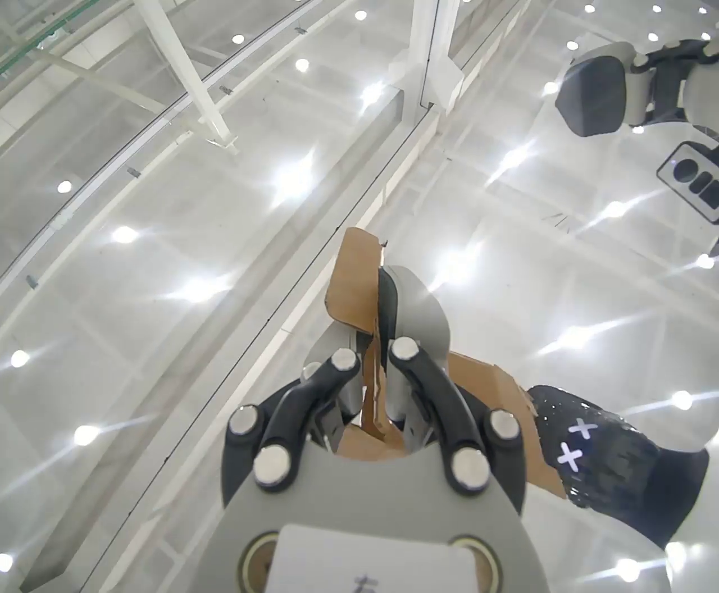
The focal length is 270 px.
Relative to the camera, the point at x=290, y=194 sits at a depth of 4.12 m.
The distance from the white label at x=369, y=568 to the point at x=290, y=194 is 4.49 m.
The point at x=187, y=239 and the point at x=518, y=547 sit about 4.80 m from each other.
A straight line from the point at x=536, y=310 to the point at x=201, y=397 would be 4.73 m long.
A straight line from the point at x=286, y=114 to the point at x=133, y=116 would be 2.31 m long.
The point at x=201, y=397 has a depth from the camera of 3.67 m.
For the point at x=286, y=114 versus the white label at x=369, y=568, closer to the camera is the white label at x=369, y=568.
